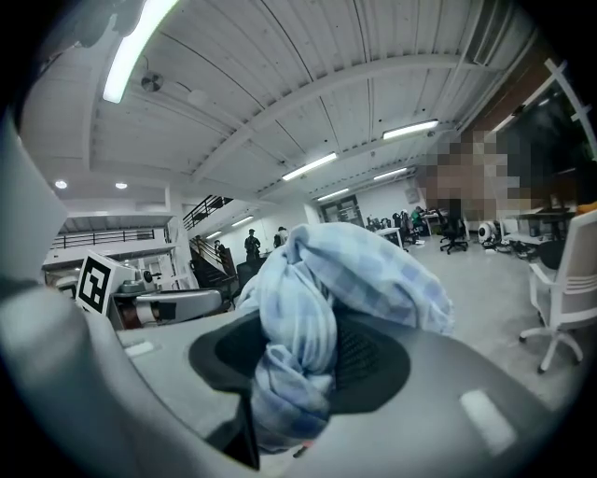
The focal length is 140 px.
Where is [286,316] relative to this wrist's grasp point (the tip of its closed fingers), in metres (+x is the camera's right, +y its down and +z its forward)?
(0.001, -0.013, -0.039)

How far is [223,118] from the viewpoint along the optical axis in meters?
1.49

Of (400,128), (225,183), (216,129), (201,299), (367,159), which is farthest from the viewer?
(367,159)

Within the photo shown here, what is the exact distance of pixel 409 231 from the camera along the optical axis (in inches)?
153.46

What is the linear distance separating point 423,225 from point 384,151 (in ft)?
9.64

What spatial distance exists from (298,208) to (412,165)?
14.507ft

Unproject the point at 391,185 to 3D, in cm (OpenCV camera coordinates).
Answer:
(330.6, -195.5, 432.2)

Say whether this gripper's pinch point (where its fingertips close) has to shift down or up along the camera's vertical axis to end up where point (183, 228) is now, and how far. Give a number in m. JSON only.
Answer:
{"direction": "up", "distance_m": 0.250}

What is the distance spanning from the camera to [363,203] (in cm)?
473.0

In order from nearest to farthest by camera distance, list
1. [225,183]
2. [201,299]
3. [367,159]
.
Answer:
[201,299] < [225,183] < [367,159]

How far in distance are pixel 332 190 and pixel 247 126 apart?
373.6 cm

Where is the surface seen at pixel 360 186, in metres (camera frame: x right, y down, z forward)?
(2.217, -1.931, 4.642)

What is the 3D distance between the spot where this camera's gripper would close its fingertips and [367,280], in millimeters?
65

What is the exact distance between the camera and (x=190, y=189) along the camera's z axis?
2.38 m

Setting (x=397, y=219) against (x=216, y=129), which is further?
(x=397, y=219)

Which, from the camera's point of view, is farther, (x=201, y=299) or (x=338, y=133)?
(x=338, y=133)

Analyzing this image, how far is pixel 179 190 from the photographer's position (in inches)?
84.31

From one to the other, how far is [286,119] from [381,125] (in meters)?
2.08

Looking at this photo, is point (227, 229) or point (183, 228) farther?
point (227, 229)

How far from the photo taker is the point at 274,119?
5.272 feet

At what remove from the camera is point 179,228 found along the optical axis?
6.043ft

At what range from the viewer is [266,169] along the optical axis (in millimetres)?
3174

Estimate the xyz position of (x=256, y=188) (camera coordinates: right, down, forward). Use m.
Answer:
(-1.283, -1.557, 3.988)

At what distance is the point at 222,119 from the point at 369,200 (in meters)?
4.81

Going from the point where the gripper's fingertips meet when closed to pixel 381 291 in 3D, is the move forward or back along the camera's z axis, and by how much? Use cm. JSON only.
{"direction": "back", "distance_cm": 3.8}

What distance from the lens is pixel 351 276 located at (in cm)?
7.5
